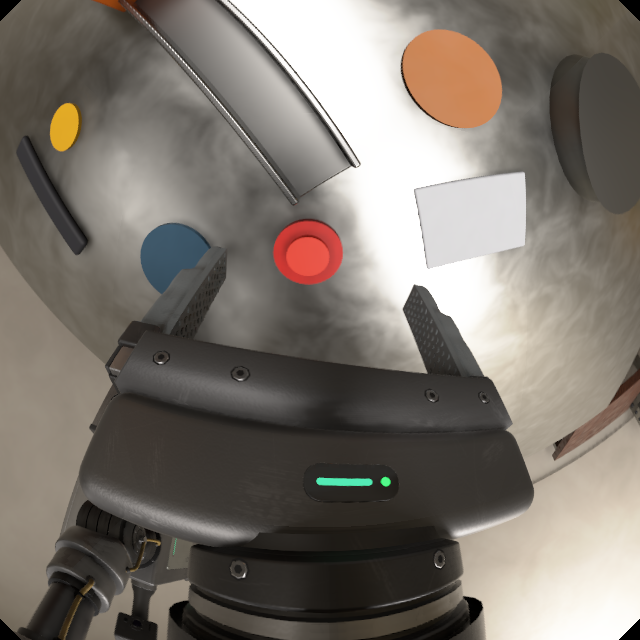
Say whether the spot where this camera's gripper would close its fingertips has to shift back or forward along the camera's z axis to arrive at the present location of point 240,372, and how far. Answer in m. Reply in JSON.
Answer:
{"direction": "back", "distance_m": 0.092}

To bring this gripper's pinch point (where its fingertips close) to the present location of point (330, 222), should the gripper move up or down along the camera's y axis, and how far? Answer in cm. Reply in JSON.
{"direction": "up", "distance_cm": 5.8}

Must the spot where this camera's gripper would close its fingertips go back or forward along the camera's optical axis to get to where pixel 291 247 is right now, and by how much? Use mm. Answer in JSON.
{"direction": "forward", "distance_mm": 60}

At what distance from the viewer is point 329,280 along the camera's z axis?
247 millimetres

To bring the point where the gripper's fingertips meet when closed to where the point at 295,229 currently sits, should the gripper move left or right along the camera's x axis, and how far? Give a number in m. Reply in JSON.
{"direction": "left", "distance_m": 0.021}

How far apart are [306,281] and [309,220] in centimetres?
5.7

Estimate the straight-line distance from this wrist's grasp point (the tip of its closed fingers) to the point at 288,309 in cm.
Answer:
12.2

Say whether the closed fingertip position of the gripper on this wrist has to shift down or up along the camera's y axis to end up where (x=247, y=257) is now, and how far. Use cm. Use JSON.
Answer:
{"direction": "up", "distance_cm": 3.3}

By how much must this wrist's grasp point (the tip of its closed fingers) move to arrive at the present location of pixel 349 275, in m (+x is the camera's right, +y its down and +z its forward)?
(0.027, -0.018, 0.093)

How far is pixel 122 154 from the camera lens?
158 millimetres

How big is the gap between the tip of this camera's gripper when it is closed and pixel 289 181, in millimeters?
84

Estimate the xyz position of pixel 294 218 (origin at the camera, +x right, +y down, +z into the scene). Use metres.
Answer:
(-0.021, -0.085, 0.209)

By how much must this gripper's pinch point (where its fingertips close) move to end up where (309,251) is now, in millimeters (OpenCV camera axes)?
(-9, -33, 63)

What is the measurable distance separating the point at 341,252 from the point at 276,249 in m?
0.056

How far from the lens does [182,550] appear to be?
1.304 ft

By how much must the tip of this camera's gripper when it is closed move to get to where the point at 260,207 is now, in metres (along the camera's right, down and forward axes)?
(-0.050, -0.070, 0.051)

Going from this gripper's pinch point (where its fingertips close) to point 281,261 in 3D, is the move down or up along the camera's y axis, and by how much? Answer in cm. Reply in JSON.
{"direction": "up", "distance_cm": 2.7}

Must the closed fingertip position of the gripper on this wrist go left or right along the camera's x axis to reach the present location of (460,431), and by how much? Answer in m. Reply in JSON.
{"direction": "right", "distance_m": 0.037}

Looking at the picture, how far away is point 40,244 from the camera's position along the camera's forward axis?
0.643ft
